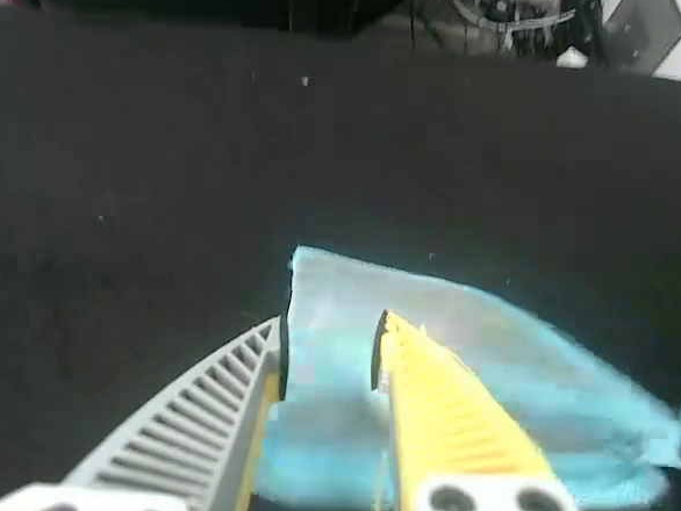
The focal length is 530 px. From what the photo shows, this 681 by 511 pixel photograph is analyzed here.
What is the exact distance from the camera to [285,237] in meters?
0.370

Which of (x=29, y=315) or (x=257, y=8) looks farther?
(x=257, y=8)

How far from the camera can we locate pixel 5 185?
14.78 inches

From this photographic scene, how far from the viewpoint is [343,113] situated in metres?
0.433

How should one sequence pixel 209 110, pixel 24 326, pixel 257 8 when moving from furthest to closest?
1. pixel 257 8
2. pixel 209 110
3. pixel 24 326

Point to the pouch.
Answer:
(527, 376)

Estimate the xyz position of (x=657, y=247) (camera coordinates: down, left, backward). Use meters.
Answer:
(-0.006, -0.232, -0.389)

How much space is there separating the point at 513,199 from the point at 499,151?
1.85 inches

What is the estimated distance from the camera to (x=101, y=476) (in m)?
0.082

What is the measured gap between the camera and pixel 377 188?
1.303ft

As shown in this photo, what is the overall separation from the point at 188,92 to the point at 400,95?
0.176 metres

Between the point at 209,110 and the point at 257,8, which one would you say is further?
the point at 257,8

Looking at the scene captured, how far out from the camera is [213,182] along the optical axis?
389 mm

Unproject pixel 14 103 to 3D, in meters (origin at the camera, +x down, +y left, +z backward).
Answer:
(-0.119, 0.255, -0.413)

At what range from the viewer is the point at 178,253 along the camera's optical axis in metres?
0.358

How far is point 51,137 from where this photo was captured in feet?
1.309

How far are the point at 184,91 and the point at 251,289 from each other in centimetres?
19.1

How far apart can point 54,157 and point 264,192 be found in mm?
157
